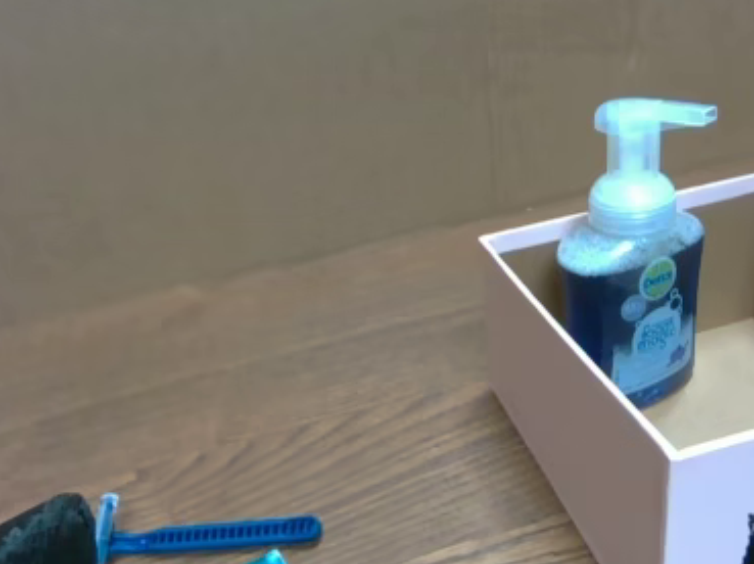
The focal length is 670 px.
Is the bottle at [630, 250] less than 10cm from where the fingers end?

No

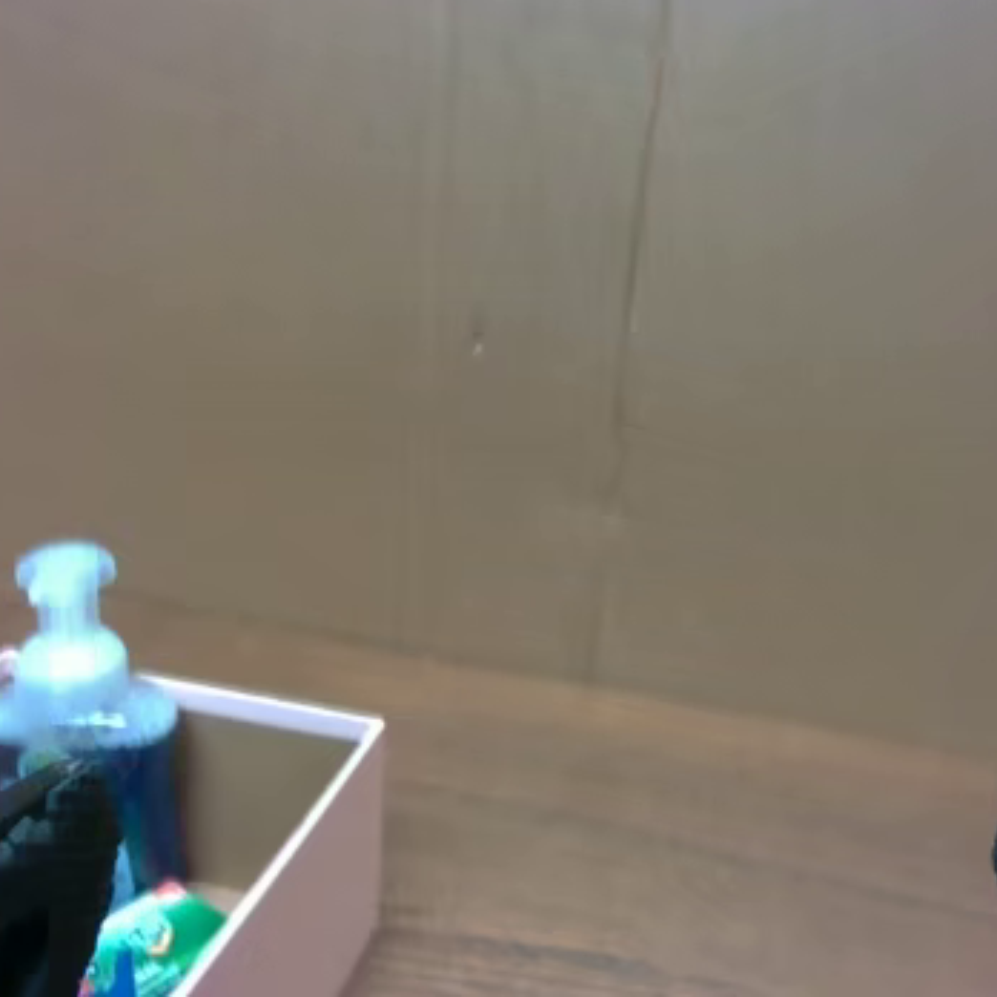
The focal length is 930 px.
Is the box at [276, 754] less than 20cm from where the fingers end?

No

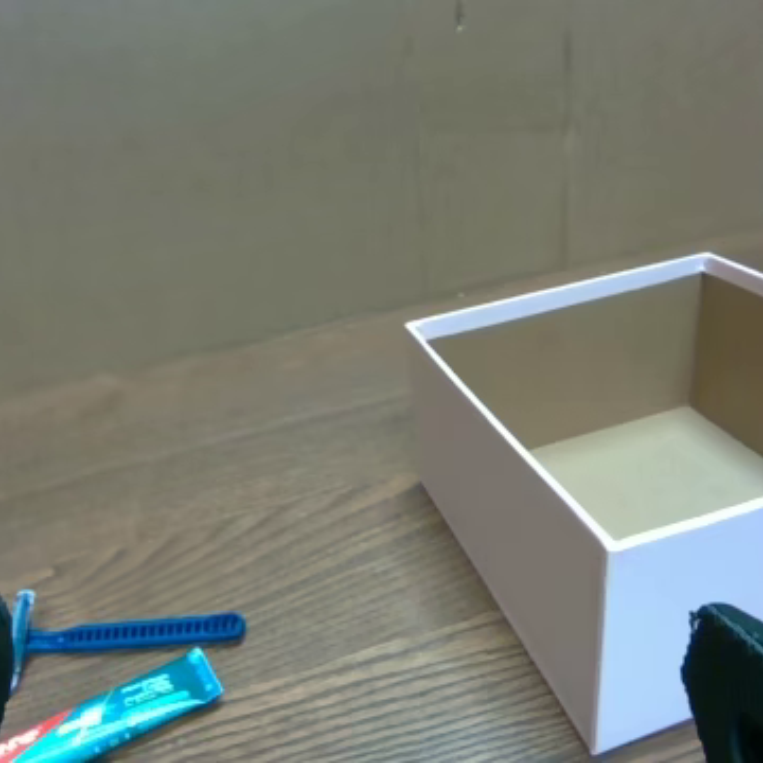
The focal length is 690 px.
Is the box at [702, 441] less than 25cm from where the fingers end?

No

